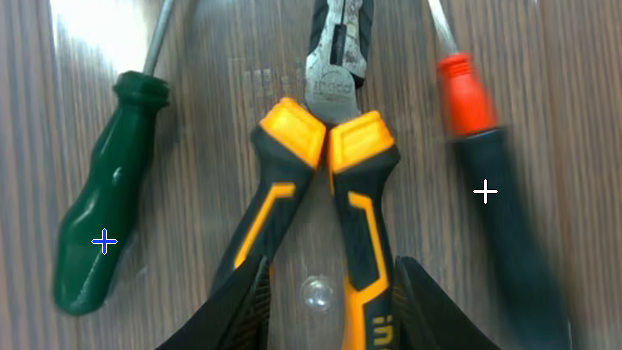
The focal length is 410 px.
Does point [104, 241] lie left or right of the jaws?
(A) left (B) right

(A)

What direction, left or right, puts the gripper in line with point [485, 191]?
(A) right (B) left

(A)

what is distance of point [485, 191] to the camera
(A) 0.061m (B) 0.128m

(B)

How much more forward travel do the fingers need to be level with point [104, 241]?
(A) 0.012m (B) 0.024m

(B)

